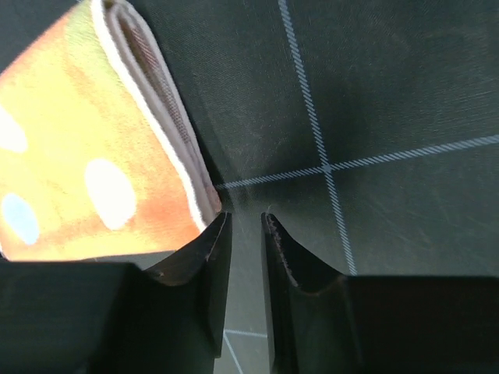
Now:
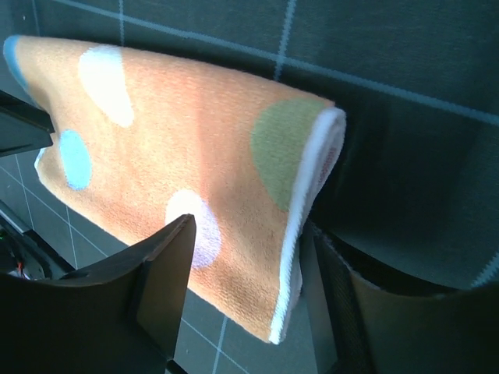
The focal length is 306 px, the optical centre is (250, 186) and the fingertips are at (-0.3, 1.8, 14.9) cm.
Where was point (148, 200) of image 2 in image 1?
[76, 200]
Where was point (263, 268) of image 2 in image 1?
[164, 169]
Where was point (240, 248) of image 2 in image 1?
[142, 172]
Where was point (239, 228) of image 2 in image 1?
[130, 150]
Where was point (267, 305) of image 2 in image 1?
[180, 202]
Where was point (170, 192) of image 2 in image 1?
[82, 176]
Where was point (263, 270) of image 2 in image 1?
[164, 172]
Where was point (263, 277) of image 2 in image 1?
[167, 179]
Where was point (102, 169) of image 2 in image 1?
[40, 206]
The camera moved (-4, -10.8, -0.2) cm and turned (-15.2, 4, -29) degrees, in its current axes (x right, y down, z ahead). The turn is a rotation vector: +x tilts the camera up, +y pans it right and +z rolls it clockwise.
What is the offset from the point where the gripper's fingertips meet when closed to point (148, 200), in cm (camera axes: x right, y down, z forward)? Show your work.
Same point in image 1: (76, 200)
Lens distortion: small
Corrected for the turn = (76, 200) rotated by (15.2, -4, 29) degrees = (73, 17)
Shift in y = 17 - 200 = -183 px
Pixels from centre = 17 - 186 = -169 px
Depth = (focal length × move down - pixels from centre × move ahead) / shift = (306 × (-10.8) - (-169) × (-0.2)) / (-183) = (-3304.8 - 33.8) / (-183) = -3338.6 / (-183) = 18.2 cm
Right of the camera = (x - centre x) × depth / focal length = (148 - 250) × 18.2 / 306 = -6.1 cm
Down from the camera = (y - centre y) × depth / focal length = (200 - 186) × 18.2 / 306 = 0.8 cm
Offset = (right, down, depth) - fingertips = (-6.1, 0.8, 18.2) - (-0.3, 1.8, 14.9) = (-5.8, -1.0, 3.3) cm
If I closed now, would that point be between the fingertips? no
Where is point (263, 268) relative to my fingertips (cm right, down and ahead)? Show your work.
Same point in image 1: (164, 169)
Lens distortion: small
Corrected for the turn = (164, 169) rotated by (15.2, -4, 29) degrees = (177, 36)
Shift in y = 36 - 268 = -232 px
Pixels from centre = 36 - 186 = -150 px
Depth = (focal length × move down - pixels from centre × move ahead) / shift = (306 × (-10.8) - (-150) × (-0.2)) / (-232) = (-3304.8 - 30) / (-232) = -3334.8 / (-232) = 14.4 cm
Right of the camera = (x - centre x) × depth / focal length = (263 - 250) × 14.4 / 306 = 0.6 cm
Down from the camera = (y - centre y) × depth / focal length = (268 - 186) × 14.4 / 306 = 3.9 cm
Offset = (right, down, depth) - fingertips = (0.6, 3.9, 14.4) - (-0.3, 1.8, 14.9) = (0.9, 2.1, -0.5) cm
If I closed now, would that point be between the fingertips? yes
